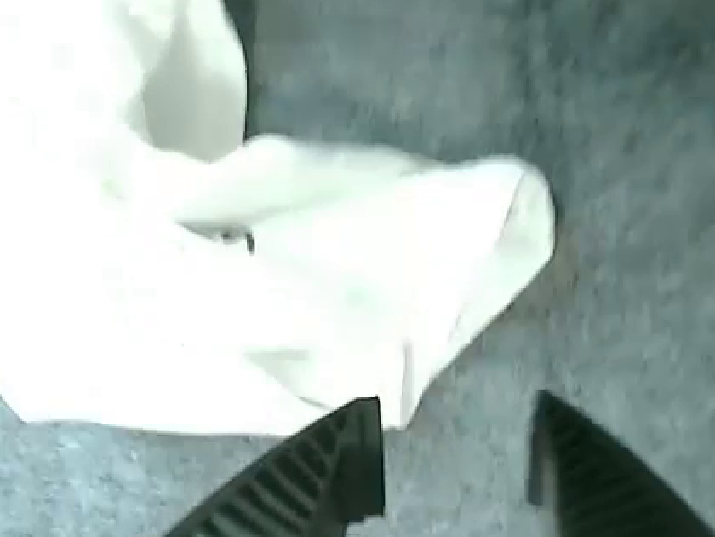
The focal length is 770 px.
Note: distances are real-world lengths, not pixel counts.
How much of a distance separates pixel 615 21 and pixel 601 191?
46 mm

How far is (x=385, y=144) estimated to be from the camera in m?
0.230

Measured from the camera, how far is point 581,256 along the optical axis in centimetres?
22.2

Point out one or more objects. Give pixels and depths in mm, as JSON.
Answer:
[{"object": "white shirt", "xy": [140, 219], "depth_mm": 217}]

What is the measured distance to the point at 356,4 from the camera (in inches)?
8.84

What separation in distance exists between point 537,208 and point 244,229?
8.5cm

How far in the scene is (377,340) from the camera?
22.9cm

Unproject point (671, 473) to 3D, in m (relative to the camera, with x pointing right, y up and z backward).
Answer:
(0.096, -0.062, -0.226)

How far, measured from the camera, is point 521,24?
214mm

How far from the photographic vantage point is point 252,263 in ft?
0.738

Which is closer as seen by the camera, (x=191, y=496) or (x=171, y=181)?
(x=171, y=181)

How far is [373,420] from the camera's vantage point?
126 mm

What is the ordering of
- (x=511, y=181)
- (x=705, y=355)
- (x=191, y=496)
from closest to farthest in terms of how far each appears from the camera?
1. (x=511, y=181)
2. (x=705, y=355)
3. (x=191, y=496)

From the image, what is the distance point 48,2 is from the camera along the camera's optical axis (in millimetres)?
215

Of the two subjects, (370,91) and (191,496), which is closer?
(370,91)

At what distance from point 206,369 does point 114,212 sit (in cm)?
5.2

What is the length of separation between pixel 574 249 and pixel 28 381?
0.543 feet

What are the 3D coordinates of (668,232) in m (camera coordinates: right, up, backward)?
(0.089, 0.010, -0.214)
